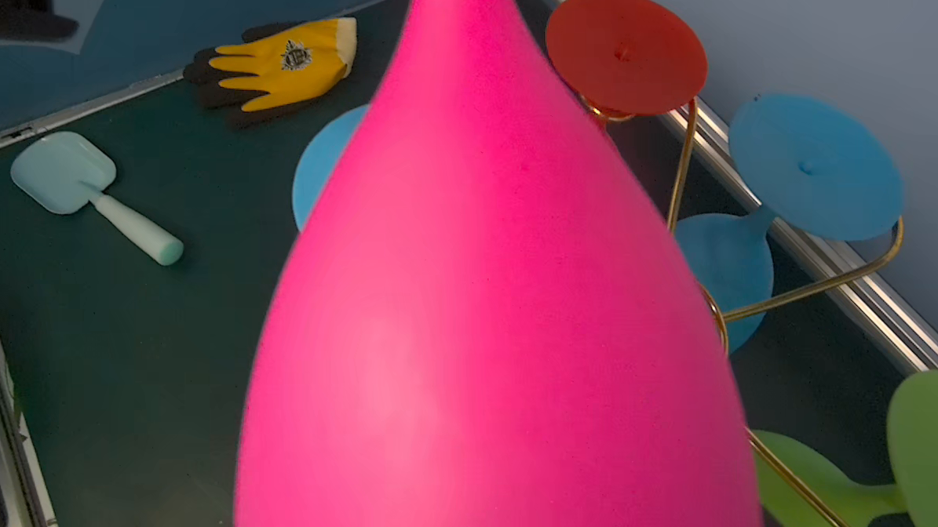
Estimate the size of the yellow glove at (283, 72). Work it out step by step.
Actual size ≈ 18.1 cm
Opposite edges: (197, 95), (354, 54)
Apparent size = √((354 - 197)² + (95 - 54)²) = 162 px
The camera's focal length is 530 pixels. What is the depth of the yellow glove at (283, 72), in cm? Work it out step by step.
Depth = focal length × actual size / apparent size = 530 × 18.1 / 162 = 59.2 cm
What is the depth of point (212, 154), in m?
0.58
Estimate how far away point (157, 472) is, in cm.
43.4
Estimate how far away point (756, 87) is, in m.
0.58
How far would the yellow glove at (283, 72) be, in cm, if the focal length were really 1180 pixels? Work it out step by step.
Depth = focal length × actual size / apparent size = 1180 × 18.1 / 162 = 131.8 cm
